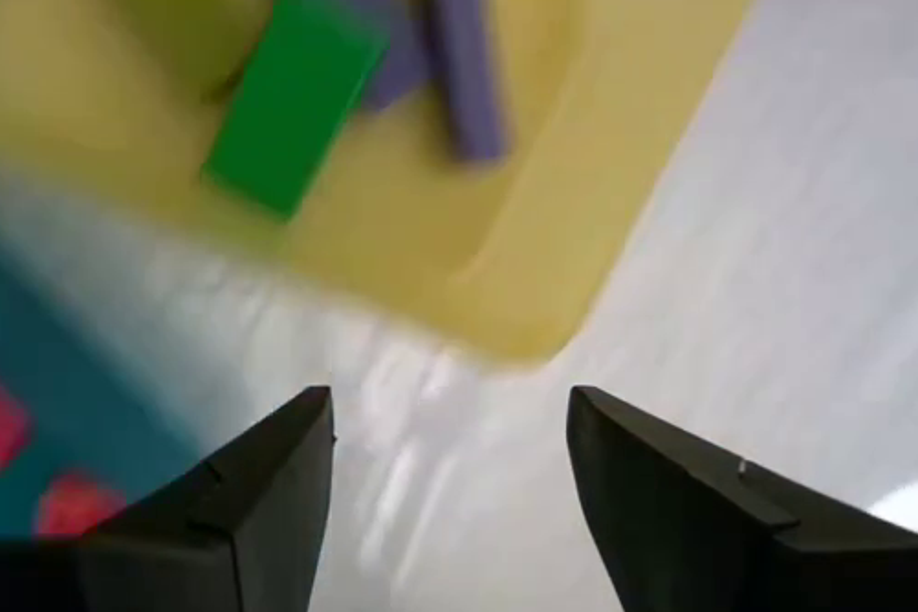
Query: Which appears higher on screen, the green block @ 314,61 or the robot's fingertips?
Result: the green block @ 314,61
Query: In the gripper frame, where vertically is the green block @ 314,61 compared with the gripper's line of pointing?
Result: up by 6.6 cm
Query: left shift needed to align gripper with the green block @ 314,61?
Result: yes
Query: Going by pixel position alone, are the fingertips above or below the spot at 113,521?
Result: above
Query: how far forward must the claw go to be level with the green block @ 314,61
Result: 8.7 cm
